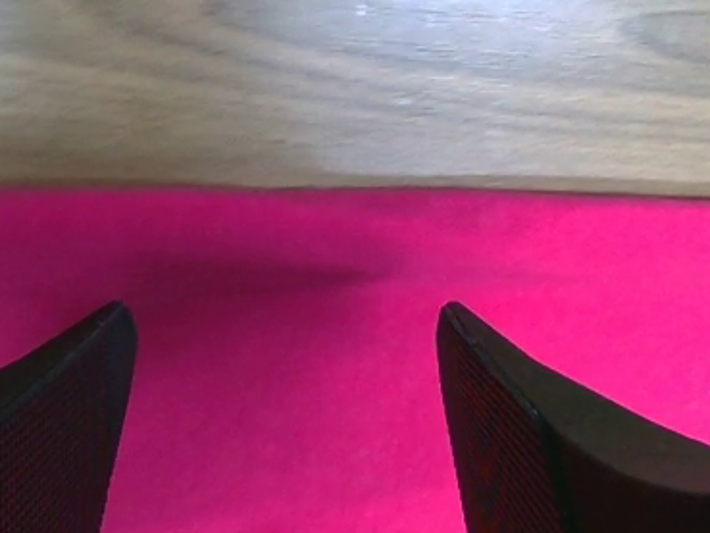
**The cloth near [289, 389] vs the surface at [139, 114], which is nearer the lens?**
the surface at [139, 114]

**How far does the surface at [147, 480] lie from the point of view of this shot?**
approx. 16.4 cm

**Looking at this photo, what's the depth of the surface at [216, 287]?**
approx. 15.8 cm

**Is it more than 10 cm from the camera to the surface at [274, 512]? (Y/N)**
Y

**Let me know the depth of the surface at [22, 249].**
approx. 13.8 cm

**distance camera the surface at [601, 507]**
approx. 6.7 cm

